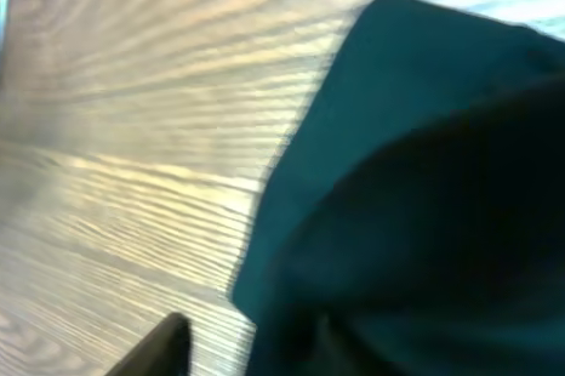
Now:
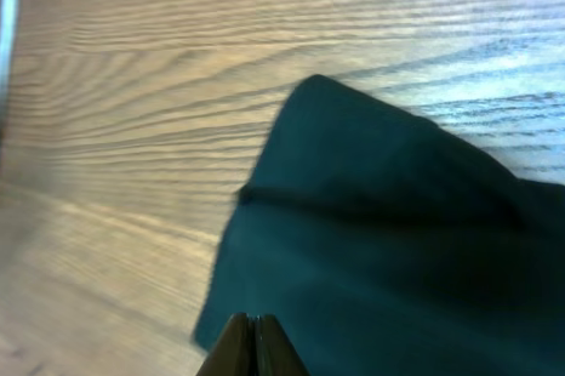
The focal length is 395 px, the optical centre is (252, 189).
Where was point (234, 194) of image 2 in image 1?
[280, 136]
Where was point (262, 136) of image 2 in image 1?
[318, 70]
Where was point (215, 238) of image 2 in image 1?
[255, 184]
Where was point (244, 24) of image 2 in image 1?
out of view
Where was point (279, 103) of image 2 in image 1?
[338, 32]
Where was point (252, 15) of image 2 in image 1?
out of view
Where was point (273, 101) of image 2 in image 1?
[330, 30]
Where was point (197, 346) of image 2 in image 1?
[231, 305]
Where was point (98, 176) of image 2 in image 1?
[115, 125]
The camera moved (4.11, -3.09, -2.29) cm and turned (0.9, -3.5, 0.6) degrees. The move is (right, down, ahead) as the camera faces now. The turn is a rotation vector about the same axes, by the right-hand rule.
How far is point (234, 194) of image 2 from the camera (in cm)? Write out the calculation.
Same point in image 1: (280, 136)
Lens distortion: small
With the camera's turn undone = (280, 136) rotated by (-0.9, 3.5, -0.6) degrees = (304, 142)
Shift in x = 304 - 234 = 70 px
Pixels from centre = 304 - 252 = 52 px
Depth = (focal length * move right - pixels from centre * move ahead) / shift = (395 * 4.11 - 52 * (-2.29)) / 70 = (1623.45 - (-119.08)) / 70 = 1742.53 / 70 = 24.9 cm
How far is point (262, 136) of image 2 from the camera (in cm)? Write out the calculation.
Same point in image 1: (318, 70)
Lens distortion: small
With the camera's turn undone = (318, 70) rotated by (-0.9, 3.5, -0.6) degrees = (341, 75)
Shift in x = 341 - 262 = 79 px
Pixels from centre = 341 - 252 = 89 px
Depth = (focal length * move right - pixels from centre * move ahead) / shift = (395 * 4.11 - 89 * (-2.29)) / 79 = (1623.45 - (-203.81)) / 79 = 1827.26 / 79 = 23.1 cm
